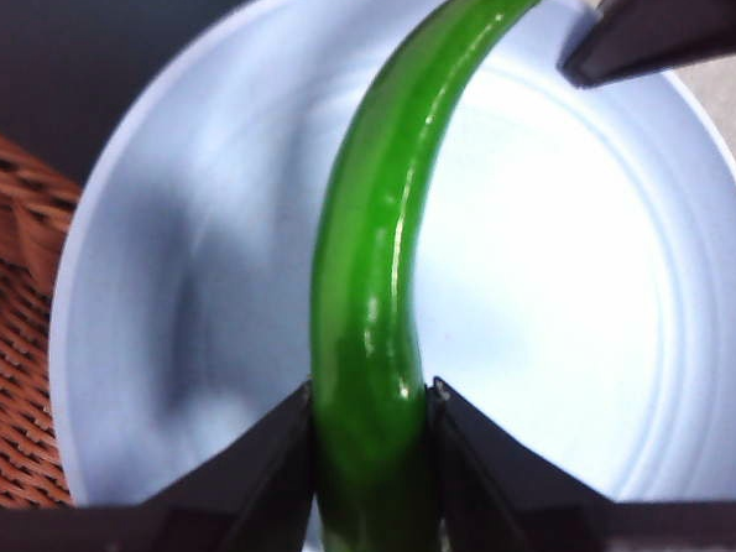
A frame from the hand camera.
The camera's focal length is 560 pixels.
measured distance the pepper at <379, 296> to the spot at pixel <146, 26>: 189 mm
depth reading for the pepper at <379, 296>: 117 mm
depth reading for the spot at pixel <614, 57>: 180 mm
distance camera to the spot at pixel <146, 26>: 239 mm
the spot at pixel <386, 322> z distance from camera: 117 mm
